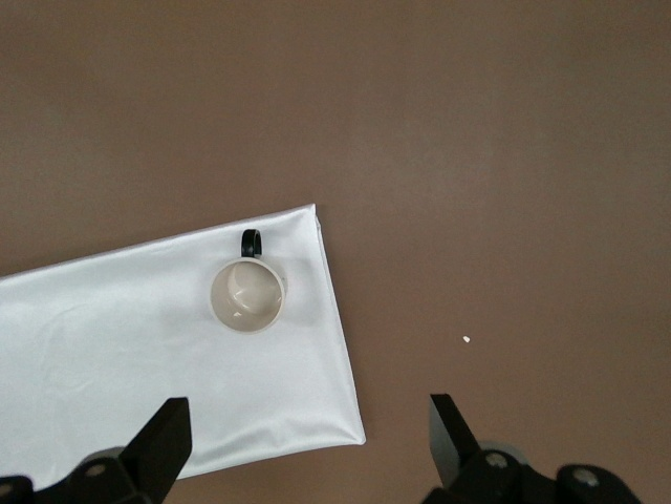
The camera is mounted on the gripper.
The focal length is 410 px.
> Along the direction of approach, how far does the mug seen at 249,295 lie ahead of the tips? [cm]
About 41.0 cm, forward only.
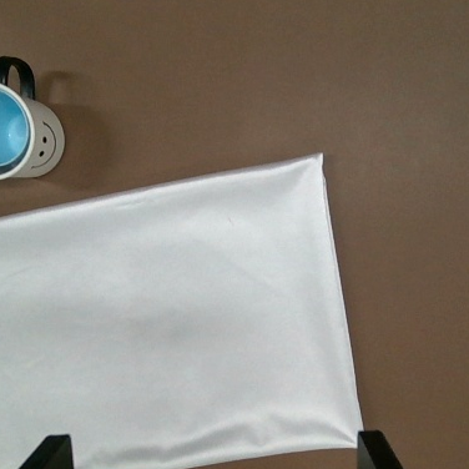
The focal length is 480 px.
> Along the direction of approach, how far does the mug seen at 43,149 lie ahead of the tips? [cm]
About 35.9 cm, forward only.
